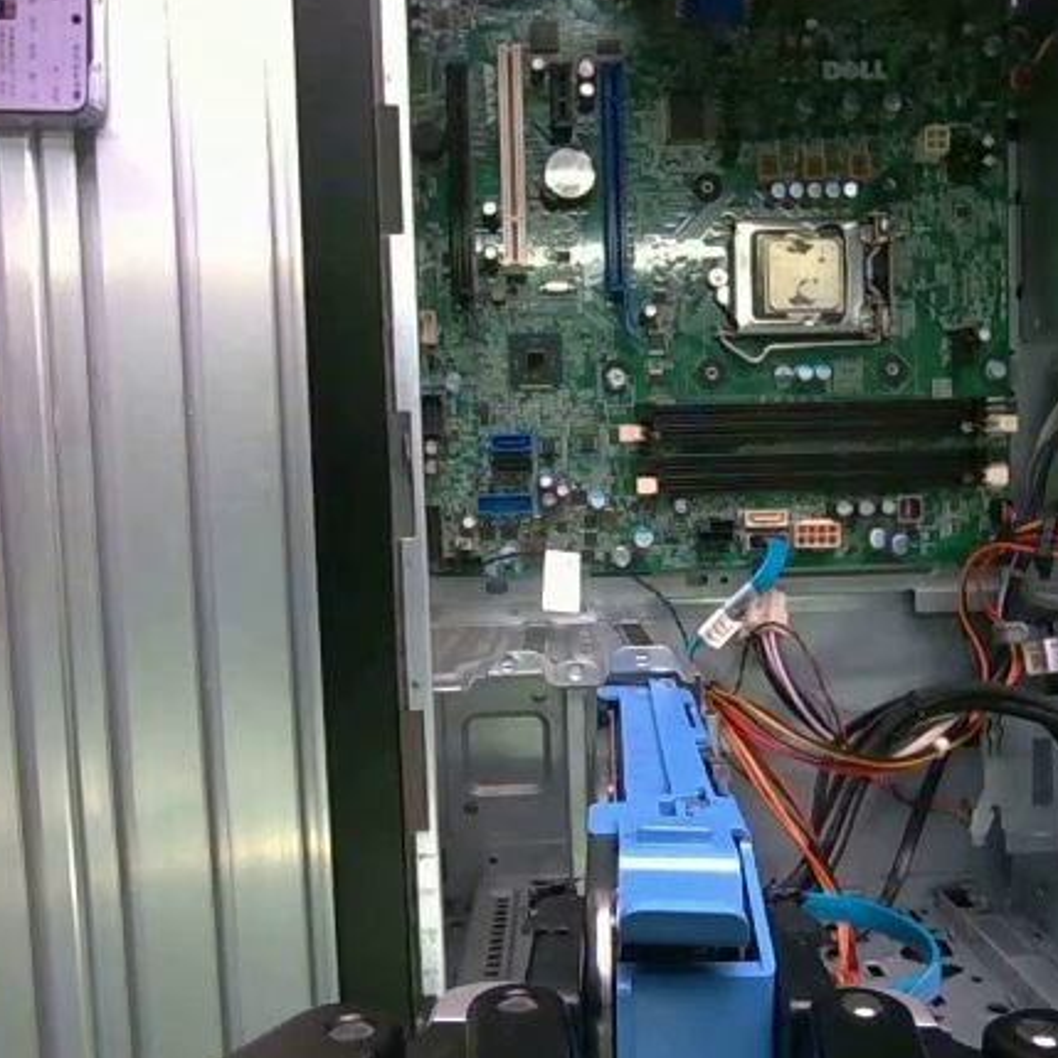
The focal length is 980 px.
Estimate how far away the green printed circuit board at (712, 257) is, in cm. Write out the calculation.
Actual size ~ 21.7 cm
Endpoints: (709, 26), (717, 566)
Size in pixels = sqrt((717 - 709)**2 + (566 - 26)**2) = 540 px
Distance = focal length * actual size / size in pixels = 980 * 21.7 / 540 = 39.4 cm
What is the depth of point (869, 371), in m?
0.401
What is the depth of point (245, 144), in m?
0.402
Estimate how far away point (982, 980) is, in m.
0.356
